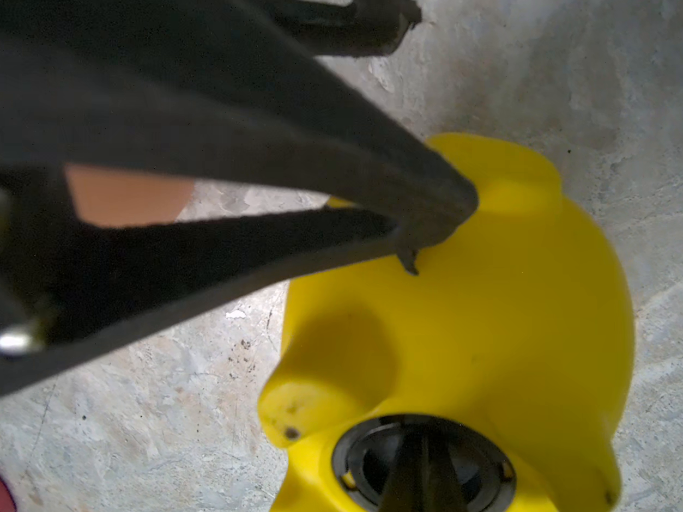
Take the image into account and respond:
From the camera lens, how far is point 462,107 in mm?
148

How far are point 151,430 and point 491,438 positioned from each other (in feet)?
0.816

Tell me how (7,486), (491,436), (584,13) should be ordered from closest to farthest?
1. (491,436)
2. (584,13)
3. (7,486)

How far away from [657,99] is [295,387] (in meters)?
0.164

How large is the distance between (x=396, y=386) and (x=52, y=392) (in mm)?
279

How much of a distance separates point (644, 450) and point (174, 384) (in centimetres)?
26.4

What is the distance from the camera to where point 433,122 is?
0.504 feet

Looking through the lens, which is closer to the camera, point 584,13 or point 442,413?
point 442,413

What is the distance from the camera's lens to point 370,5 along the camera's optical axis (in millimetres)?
95

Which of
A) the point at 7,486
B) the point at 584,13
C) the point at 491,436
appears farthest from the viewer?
the point at 7,486

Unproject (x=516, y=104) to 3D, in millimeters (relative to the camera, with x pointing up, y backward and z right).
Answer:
(59, -141, 73)

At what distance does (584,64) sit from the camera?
0.421 ft

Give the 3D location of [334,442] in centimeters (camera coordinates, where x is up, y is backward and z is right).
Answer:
(-4.3, -9.5, -0.1)

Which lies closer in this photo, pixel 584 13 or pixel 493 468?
pixel 493 468

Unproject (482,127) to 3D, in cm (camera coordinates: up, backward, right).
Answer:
(5.2, -14.8, 6.1)

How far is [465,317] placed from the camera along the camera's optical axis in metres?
0.082

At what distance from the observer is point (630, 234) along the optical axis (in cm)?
14.1

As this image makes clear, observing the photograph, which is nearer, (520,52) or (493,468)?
(493,468)

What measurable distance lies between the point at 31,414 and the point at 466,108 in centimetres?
33.0

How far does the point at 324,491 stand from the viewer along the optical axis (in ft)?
0.345

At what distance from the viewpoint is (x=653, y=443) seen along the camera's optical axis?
0.525 ft

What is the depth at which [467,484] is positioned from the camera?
91mm

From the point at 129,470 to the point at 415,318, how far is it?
28.0 centimetres
